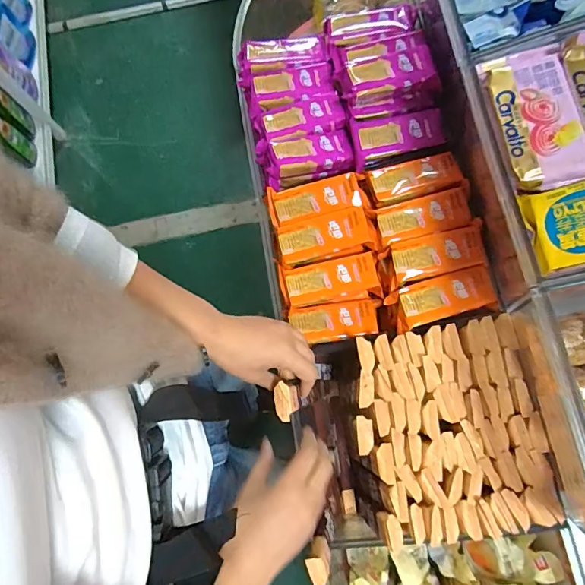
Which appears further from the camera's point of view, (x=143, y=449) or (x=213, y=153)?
(x=213, y=153)

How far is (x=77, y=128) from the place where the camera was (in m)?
1.44

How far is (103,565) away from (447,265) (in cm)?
45.1

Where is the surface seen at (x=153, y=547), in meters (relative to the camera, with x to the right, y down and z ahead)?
(-0.102, 0.187, 0.312)

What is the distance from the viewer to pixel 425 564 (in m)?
0.59

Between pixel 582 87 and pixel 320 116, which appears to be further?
pixel 320 116

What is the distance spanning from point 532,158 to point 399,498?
0.37m

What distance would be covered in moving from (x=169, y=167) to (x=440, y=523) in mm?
1367

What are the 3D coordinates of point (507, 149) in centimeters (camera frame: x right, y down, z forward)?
(19.9, -13.3, 39.4)

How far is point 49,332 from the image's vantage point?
0.24 metres

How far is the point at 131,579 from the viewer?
29.2 cm

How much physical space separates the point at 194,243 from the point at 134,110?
586 mm

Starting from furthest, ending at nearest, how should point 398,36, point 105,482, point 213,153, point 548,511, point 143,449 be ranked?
point 213,153 > point 398,36 > point 548,511 > point 143,449 > point 105,482

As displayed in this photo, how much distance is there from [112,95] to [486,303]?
1.53 meters

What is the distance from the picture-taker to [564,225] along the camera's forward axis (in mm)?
375

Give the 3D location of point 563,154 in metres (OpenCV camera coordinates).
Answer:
(0.239, -0.122, 0.375)

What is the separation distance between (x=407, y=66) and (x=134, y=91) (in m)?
1.31

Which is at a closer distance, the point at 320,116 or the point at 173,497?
the point at 173,497

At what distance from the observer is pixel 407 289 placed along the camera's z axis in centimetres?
52.3

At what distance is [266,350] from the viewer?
1.508ft

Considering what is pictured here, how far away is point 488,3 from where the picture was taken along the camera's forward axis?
477 millimetres

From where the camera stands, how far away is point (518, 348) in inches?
19.51

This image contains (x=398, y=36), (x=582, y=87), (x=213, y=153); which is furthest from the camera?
(x=213, y=153)
